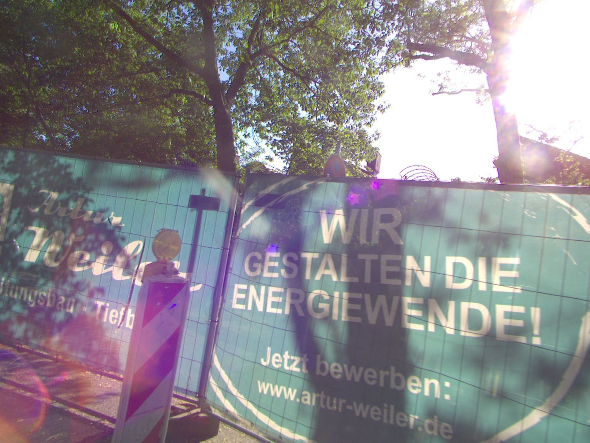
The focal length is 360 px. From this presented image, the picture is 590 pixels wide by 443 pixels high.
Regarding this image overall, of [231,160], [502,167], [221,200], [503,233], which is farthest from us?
[231,160]

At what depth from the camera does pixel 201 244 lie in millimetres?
3033

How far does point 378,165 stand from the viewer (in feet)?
80.6

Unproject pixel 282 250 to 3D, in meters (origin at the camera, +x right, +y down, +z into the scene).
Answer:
(-0.09, 0.20, 2.64)

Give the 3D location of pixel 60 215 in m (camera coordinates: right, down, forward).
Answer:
(-2.20, -0.05, 3.45)

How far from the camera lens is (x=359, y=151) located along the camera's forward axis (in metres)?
6.90

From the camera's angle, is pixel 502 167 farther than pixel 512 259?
Yes

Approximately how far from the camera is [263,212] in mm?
2788

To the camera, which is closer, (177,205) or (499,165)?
(177,205)

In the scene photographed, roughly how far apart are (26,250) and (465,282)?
12.5 ft

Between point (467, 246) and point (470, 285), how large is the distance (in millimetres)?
212

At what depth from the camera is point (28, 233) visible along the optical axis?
3526 millimetres

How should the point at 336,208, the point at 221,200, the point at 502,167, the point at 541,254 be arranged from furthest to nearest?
the point at 502,167 > the point at 221,200 > the point at 336,208 > the point at 541,254

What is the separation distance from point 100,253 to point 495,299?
3.13 meters

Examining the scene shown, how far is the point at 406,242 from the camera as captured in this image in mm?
2210

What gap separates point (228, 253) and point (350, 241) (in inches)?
41.8

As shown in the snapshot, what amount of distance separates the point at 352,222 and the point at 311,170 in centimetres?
487

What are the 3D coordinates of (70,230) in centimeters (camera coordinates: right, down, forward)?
(-207, 8, 340)

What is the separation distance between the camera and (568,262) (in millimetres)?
1772

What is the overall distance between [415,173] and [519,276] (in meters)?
24.9

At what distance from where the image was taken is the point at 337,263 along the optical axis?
2.39 metres

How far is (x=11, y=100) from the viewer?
15195mm

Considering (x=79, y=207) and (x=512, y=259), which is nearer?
(x=512, y=259)
